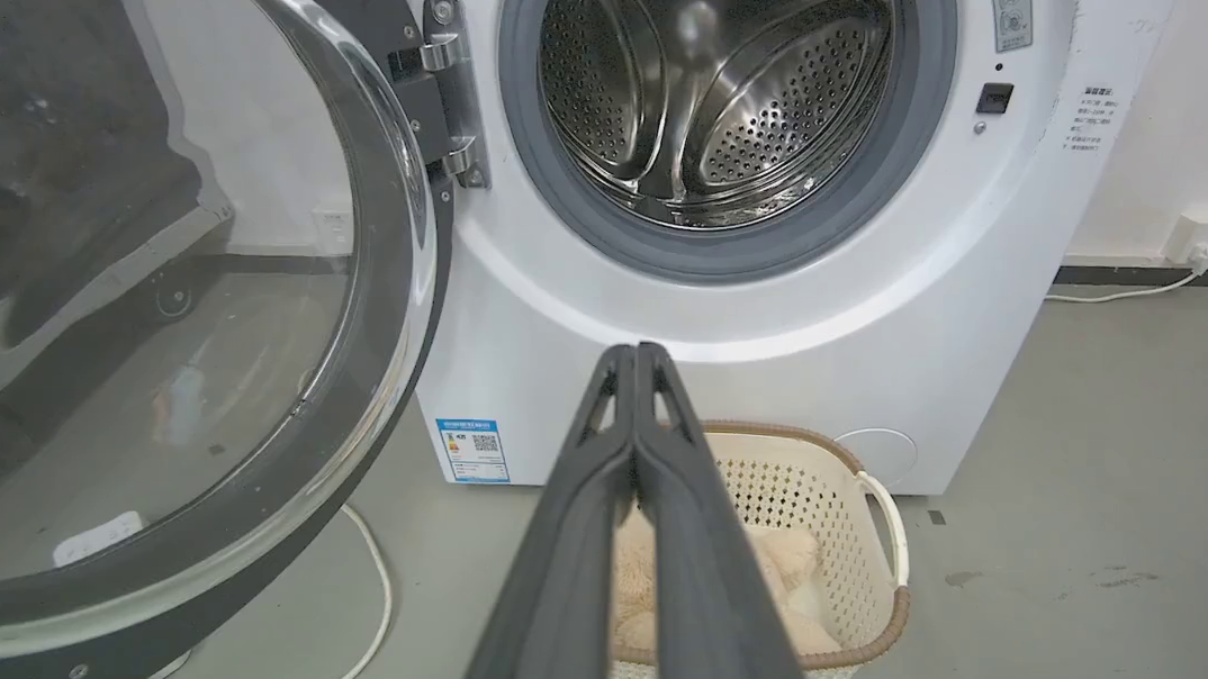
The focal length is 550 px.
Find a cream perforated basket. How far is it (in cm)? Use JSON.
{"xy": [796, 480], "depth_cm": 60.0}
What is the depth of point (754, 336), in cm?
54.5
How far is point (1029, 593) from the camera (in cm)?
59.3
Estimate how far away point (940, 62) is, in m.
0.394
